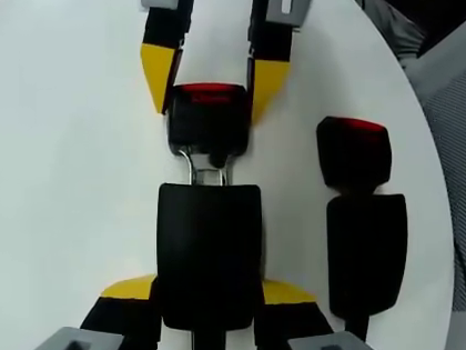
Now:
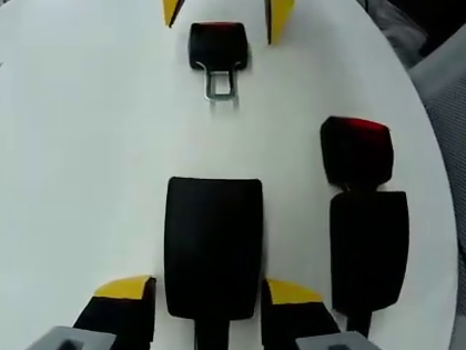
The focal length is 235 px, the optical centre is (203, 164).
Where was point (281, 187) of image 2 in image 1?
[278, 190]
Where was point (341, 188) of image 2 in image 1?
[338, 191]
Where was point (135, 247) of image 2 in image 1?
[129, 252]
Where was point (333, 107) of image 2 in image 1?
[330, 106]
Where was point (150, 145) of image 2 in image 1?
[142, 147]
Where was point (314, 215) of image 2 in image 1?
[311, 217]
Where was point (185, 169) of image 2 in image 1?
[179, 172]
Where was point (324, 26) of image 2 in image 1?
[320, 23]
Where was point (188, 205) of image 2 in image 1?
[181, 211]
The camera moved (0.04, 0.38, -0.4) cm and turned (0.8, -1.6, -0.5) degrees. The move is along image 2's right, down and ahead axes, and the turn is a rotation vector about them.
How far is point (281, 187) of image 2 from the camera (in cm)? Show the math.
Match in image 1: (278, 190)
Lens distortion: small
Corrected for the turn = (278, 190) rotated by (-0.8, 1.6, 0.5) degrees = (285, 194)
Disparity in y = 194 - 187 = 7 px, too small to triangulate
Depth by eye ≈ 15.0 cm
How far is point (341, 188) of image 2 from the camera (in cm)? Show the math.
Match in image 1: (338, 191)
Lens distortion: too large to triangulate
Depth by eye ≈ 14.7 cm
